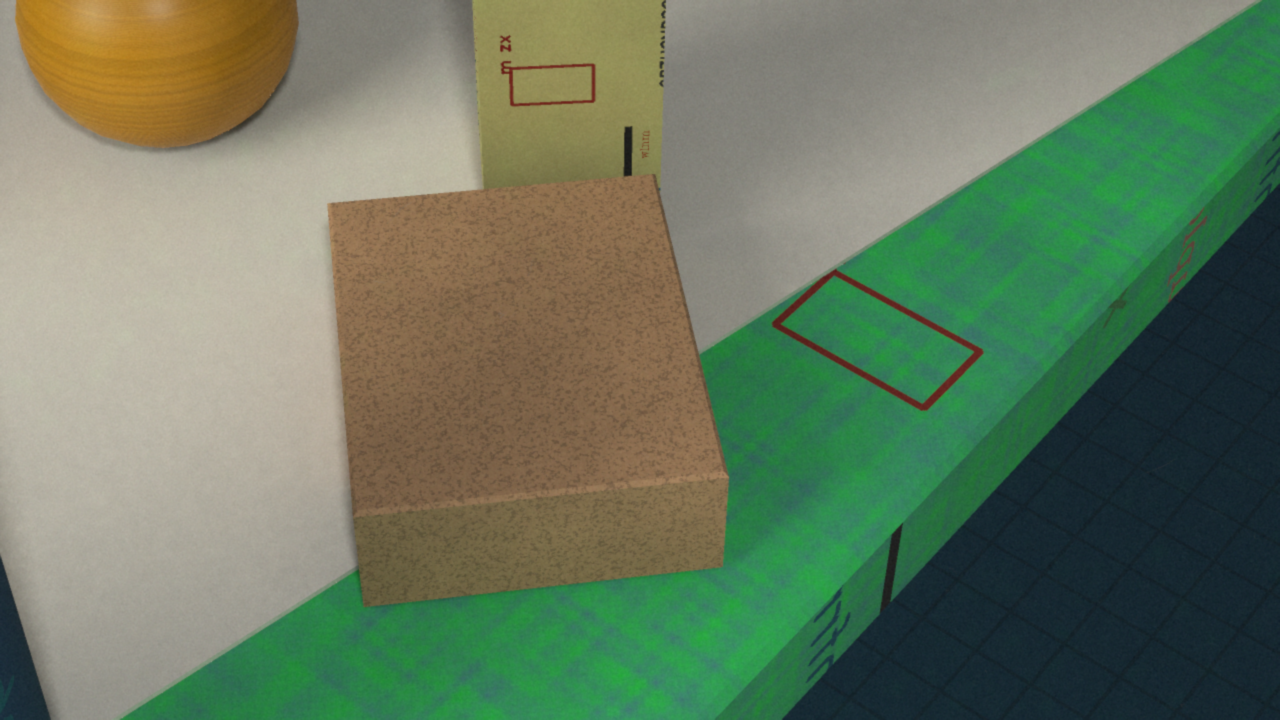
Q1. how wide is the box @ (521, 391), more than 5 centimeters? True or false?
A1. True

